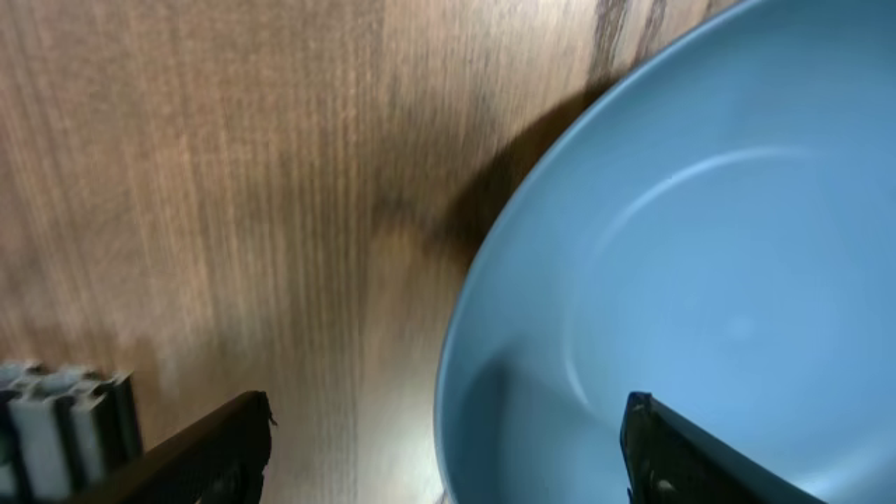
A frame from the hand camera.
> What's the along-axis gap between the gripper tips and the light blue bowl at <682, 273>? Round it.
The light blue bowl at <682, 273>: 6 cm.
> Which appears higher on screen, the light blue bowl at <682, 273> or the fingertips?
The light blue bowl at <682, 273> is higher in the picture.
